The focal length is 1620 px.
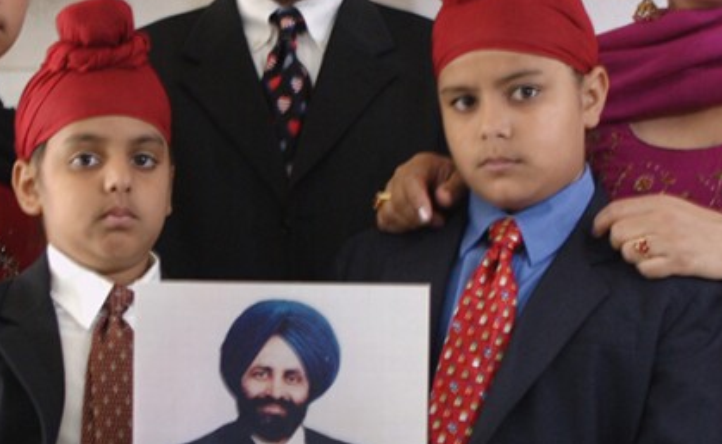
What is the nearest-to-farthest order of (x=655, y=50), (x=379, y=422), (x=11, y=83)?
(x=379, y=422) → (x=655, y=50) → (x=11, y=83)

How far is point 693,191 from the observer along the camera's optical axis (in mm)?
1771

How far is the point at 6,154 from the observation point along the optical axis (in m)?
2.00

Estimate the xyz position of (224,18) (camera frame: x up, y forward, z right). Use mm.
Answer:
(253, 1993, -169)

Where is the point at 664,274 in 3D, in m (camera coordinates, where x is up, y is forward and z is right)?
(-0.05, 1.56, 0.29)

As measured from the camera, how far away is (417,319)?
4.79ft

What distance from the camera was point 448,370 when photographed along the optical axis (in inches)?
62.0

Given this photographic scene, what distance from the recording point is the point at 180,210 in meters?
1.92

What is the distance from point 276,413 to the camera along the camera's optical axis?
1.47 m

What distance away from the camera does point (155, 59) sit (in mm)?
1993

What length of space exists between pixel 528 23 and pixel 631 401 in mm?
373

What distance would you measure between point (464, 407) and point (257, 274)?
429 millimetres

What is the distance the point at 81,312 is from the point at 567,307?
0.47 meters

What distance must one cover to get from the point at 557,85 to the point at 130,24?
1.45ft

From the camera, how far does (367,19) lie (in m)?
2.01

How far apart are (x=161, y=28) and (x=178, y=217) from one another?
271 millimetres

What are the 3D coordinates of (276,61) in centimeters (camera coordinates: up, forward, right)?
(20, 198, -10)

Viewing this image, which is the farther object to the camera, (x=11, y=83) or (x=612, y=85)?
(x=11, y=83)

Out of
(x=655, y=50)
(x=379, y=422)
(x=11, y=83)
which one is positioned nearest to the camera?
(x=379, y=422)

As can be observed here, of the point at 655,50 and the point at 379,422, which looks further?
the point at 655,50

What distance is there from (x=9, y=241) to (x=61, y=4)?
0.75 m

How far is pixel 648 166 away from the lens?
180cm

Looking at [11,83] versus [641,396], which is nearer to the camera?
[641,396]
